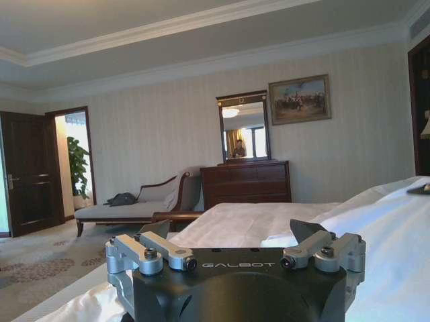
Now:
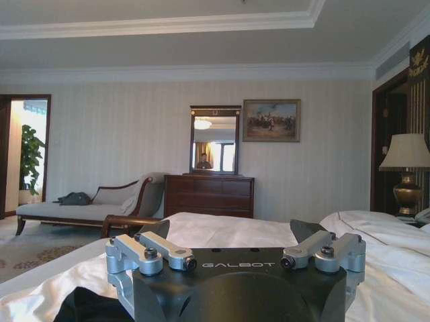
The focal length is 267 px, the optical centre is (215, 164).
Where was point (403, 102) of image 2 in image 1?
out of view
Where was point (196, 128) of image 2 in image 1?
[225, 117]
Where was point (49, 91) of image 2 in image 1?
[85, 103]
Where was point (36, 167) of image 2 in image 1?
[84, 174]
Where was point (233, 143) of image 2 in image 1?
[263, 128]
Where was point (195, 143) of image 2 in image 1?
[225, 132]
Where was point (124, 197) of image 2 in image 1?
[165, 193]
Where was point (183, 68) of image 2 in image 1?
[205, 61]
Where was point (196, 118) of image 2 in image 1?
[223, 108]
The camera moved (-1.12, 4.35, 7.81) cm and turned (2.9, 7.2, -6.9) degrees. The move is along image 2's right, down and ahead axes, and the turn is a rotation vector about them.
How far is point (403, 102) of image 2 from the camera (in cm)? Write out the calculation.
In image 1: out of view, so can't triangulate
Depth ≈ 306.5 cm
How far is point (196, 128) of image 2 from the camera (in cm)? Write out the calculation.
In image 1: (225, 117)
Lens distortion: small
Without the rotation = (225, 117) rotated by (-2.9, -7.2, 6.9) degrees = (196, 130)
Shift in y = 130 - 128 = 2 px, too small to triangulate
Depth ≈ 370.0 cm
